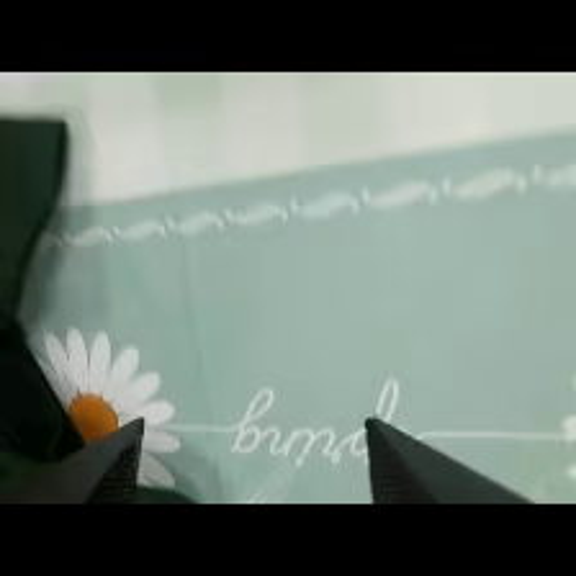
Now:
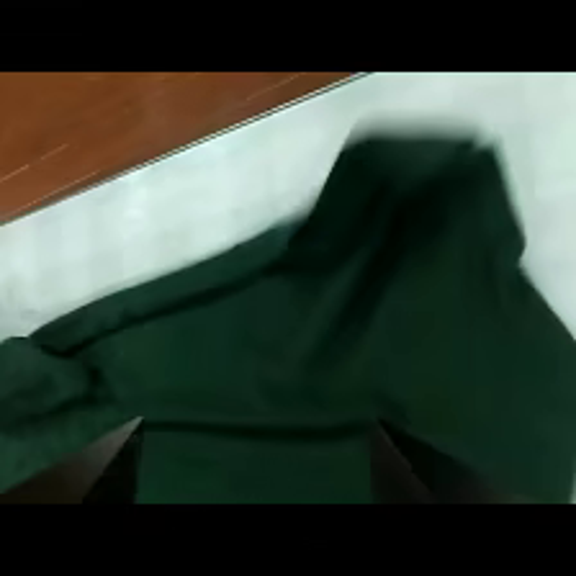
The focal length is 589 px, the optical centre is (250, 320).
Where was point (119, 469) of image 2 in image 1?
on the gripper
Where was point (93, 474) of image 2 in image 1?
on the gripper
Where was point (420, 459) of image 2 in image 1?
on the gripper
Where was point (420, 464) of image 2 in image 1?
on the gripper
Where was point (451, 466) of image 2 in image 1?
on the gripper
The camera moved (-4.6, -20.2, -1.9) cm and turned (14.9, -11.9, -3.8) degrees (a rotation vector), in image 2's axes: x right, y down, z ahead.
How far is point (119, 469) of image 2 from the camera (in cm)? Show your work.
Match in image 1: it moves with the camera, so can't triangulate
Estimated depth: about 16.7 cm
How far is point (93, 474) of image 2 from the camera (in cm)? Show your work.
Match in image 1: it moves with the camera, so can't triangulate
Estimated depth: about 15.1 cm
